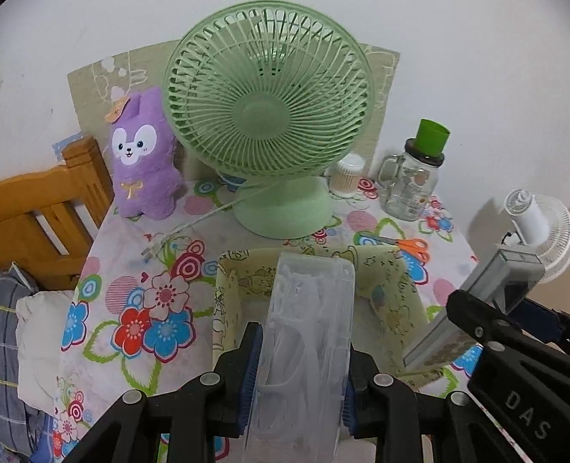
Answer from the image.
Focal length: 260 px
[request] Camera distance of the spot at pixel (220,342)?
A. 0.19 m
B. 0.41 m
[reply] A. 0.19 m
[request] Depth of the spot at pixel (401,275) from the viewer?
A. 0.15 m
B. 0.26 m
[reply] B. 0.26 m
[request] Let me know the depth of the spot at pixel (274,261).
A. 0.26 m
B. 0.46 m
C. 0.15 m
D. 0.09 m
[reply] A. 0.26 m
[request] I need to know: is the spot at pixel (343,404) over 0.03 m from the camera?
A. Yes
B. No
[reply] A. Yes
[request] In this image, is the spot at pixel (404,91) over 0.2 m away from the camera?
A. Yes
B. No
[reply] A. Yes
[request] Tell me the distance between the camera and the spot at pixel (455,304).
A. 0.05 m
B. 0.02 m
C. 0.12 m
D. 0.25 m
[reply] C. 0.12 m
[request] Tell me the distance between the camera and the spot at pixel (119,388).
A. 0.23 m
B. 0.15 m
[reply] A. 0.23 m
